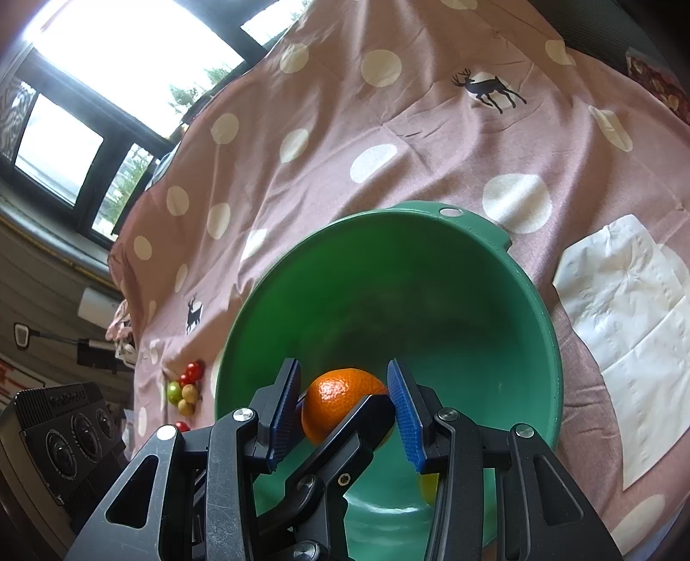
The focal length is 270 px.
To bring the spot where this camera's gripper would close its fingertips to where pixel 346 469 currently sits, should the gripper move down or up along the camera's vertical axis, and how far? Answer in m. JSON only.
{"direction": "down", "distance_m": 0.021}

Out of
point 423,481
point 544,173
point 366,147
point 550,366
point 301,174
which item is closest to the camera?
point 550,366

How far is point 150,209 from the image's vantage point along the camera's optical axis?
0.49m

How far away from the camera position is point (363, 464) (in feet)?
0.26

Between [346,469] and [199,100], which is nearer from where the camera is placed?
[346,469]

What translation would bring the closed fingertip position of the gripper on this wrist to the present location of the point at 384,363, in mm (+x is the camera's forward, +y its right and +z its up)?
(62, 29, -13)

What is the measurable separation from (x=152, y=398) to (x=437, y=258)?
59.5cm

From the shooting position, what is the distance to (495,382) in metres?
0.13

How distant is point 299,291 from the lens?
0.655 ft

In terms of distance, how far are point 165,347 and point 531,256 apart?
0.54 metres

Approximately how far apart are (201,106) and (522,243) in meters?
1.33

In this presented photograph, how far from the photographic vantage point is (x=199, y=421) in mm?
309

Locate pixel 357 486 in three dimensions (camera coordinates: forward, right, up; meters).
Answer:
(0.156, 0.009, -0.137)

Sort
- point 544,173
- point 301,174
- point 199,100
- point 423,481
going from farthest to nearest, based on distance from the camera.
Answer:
1. point 199,100
2. point 301,174
3. point 544,173
4. point 423,481

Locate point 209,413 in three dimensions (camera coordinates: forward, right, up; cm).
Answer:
(30.1, -18.1, -15.8)

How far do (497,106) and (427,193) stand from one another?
170mm

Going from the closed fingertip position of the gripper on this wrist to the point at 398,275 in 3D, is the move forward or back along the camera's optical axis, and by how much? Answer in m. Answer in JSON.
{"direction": "forward", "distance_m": 0.052}

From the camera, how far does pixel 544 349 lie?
0.239ft

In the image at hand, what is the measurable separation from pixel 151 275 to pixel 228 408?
620 mm

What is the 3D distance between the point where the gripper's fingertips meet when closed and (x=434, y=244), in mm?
81

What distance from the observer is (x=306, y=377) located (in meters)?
0.22

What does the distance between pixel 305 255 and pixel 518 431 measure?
0.16 meters

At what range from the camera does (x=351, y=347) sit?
0.21 meters

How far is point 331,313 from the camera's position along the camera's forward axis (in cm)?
21.8

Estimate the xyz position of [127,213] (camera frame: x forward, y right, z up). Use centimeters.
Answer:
(101.2, -115.4, 44.1)

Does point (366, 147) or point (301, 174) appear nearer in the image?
point (366, 147)

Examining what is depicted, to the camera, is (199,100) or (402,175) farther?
(199,100)
